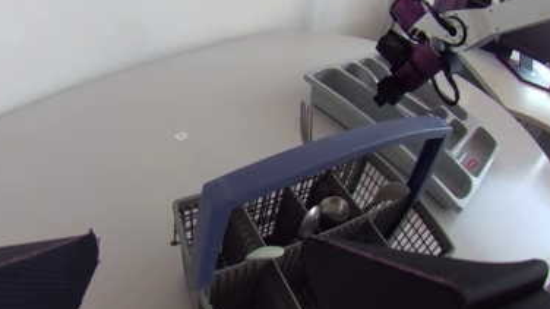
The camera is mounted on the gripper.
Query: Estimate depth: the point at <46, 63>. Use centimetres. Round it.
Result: 52 cm
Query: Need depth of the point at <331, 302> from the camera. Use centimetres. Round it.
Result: 9 cm
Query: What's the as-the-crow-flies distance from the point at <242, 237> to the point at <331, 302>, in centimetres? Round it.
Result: 19 cm
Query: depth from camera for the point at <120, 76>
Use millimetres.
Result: 623 mm
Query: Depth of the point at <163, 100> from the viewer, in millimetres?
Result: 576 mm
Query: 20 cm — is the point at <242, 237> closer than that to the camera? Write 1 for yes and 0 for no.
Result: 0
